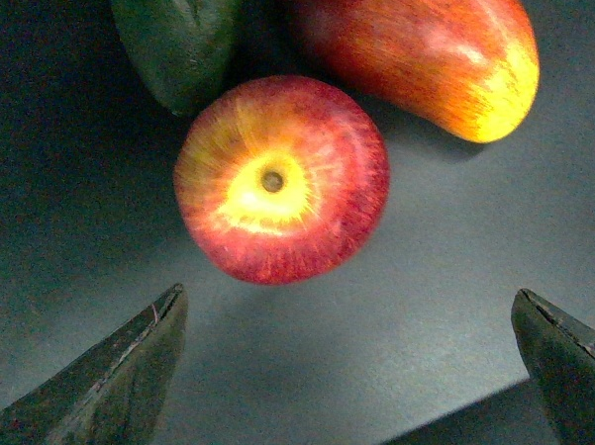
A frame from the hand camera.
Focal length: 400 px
If the dull green fruit @ (179, 30) were pushed to the left in the image, would it end up nearer the photo's centre?
No.
If the dull green fruit @ (179, 30) slid a bit rightward in the camera's view, would the room between it and the gripper become larger or smaller?
Smaller.
Swinging the camera left or right would put the longer red-and-yellow fruit @ (416, 40) closer to the centre of view. Which is it?
Right.
Which way, left or right, should you tell someone standing behind the camera and facing the same way to turn so the longer red-and-yellow fruit @ (416, 40) is straight ahead?
Right.
